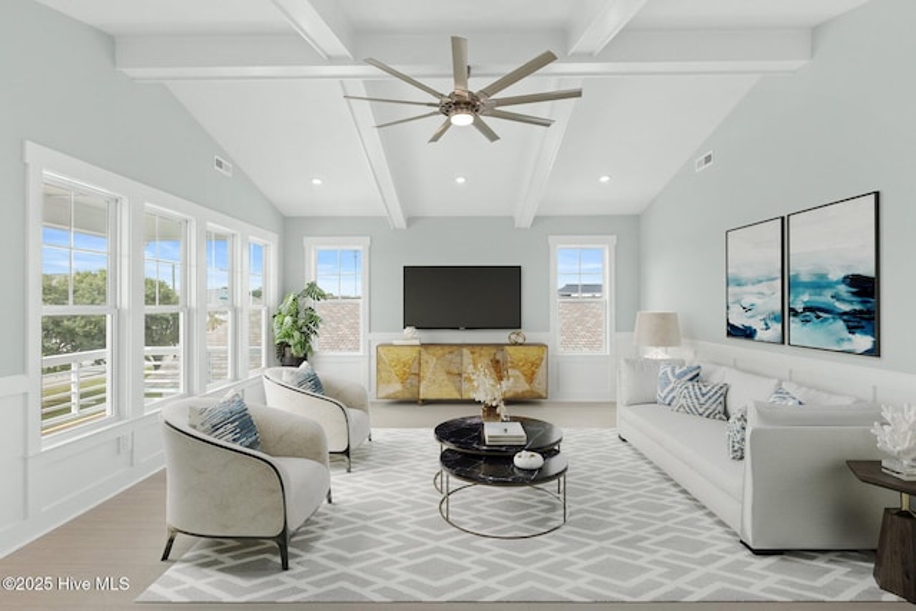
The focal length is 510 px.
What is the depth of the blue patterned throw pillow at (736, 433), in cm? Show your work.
Endpoints: (739, 409), (735, 460)
Physical size ≈ 31.6 cm
Apparent size = √((739 - 735)² + (460 - 409)²) = 51 px
Depth = focal length · physical size / apparent size = 510 · 31.6 / 51 = 316.0 cm
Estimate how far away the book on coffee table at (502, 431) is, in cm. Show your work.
Endpoints: (482, 433), (526, 434)
Physical size ≈ 29.0 cm
Apparent size = √((526 - 482)² + (434 - 433)²) = 44 px
Depth = focal length · physical size / apparent size = 510 · 29.0 / 44 = 336.1 cm
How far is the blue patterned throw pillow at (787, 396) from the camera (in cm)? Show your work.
Endpoints: (768, 398), (803, 403)
Physical size ≈ 24.0 cm
Apparent size = √((803 - 768)² + (403 - 398)²) = 35 px
Depth = focal length · physical size / apparent size = 510 · 24.0 / 35 = 349.7 cm
